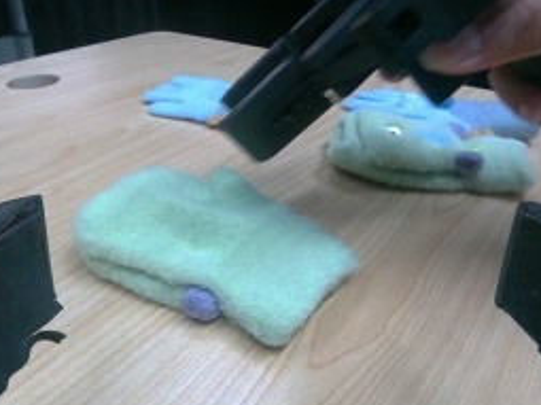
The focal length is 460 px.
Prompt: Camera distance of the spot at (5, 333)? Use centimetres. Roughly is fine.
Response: ~7 cm

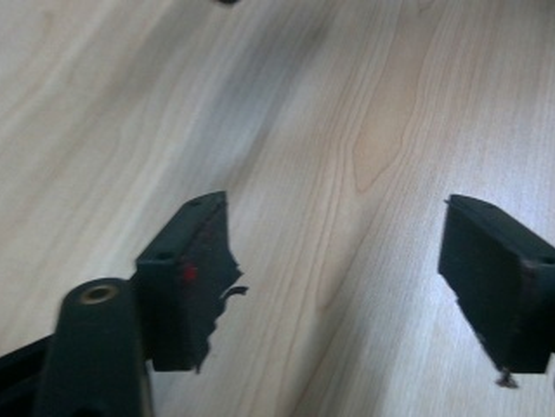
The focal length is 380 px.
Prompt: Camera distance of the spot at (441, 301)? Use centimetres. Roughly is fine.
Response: ~16 cm

